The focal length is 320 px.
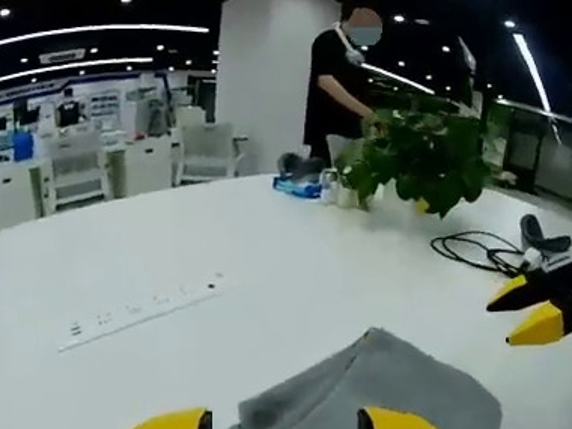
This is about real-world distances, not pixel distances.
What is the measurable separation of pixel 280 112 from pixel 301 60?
70.2 centimetres

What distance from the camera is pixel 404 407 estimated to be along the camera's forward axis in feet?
0.683

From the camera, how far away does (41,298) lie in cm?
37.1

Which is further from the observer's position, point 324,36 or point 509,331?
point 324,36

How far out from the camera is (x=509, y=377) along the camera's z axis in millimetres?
274

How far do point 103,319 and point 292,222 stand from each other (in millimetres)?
469

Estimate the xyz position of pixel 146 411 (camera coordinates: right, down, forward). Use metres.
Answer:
(-0.129, 0.170, 0.227)

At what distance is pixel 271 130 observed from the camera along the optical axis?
320.0 cm

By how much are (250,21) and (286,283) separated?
3752 mm

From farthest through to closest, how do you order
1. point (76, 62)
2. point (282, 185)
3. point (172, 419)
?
point (76, 62) > point (282, 185) > point (172, 419)

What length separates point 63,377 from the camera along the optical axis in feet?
0.802

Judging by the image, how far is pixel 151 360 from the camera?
292 mm

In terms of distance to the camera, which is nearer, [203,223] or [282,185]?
[203,223]

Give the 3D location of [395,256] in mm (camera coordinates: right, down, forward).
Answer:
(209, 77, 584)

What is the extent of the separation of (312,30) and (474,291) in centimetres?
359.1

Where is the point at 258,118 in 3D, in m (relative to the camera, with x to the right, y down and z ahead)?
(-0.301, -1.042, 3.328)

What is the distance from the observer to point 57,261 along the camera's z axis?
0.486 m

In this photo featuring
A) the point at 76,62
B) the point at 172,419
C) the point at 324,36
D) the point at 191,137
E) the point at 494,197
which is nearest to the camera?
the point at 172,419

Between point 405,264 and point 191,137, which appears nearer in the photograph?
point 405,264

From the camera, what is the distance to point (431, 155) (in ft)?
2.126

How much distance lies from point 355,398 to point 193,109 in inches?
134.68

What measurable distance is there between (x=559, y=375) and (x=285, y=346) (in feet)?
1.228

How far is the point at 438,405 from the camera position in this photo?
20.5 cm
